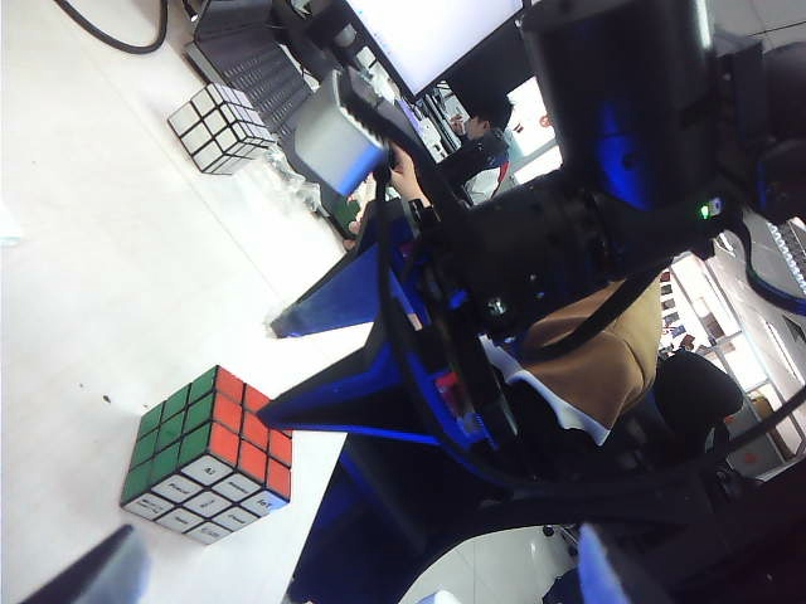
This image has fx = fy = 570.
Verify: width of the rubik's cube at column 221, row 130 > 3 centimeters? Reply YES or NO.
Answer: YES
